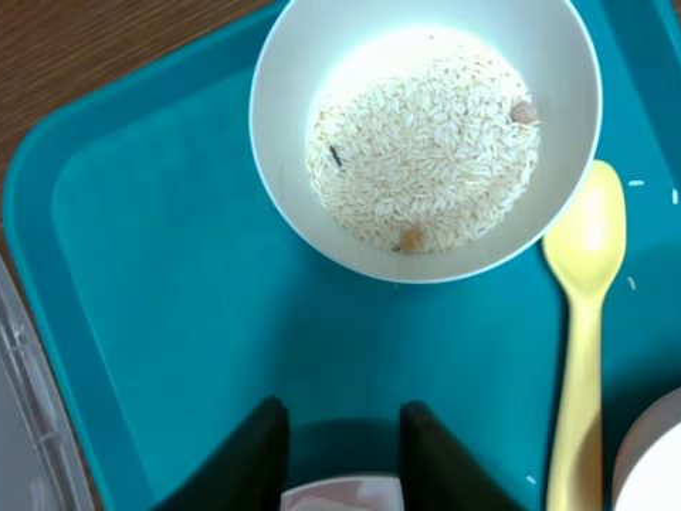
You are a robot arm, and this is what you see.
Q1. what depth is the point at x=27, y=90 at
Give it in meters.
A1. 0.237

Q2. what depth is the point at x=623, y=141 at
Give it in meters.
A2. 0.190

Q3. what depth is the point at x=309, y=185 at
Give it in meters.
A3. 0.194

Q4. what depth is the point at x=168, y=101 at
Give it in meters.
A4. 0.221

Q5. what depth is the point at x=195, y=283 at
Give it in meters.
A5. 0.223

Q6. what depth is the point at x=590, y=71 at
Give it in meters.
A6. 0.150

